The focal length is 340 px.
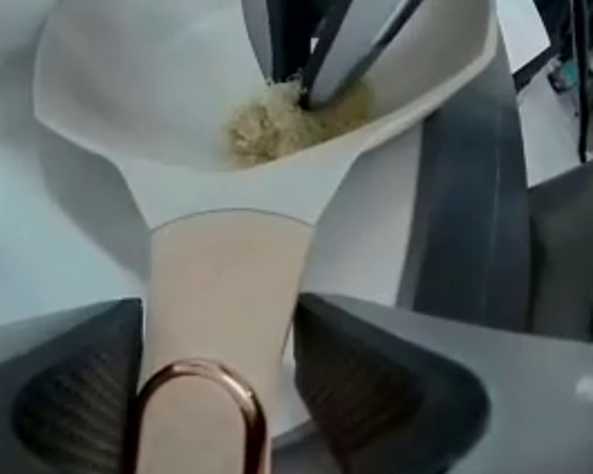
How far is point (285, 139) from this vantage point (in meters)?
0.157

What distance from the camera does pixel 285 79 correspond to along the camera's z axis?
0.156 m

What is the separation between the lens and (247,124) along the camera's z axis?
6.11 inches

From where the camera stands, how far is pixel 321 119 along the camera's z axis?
16.0 cm
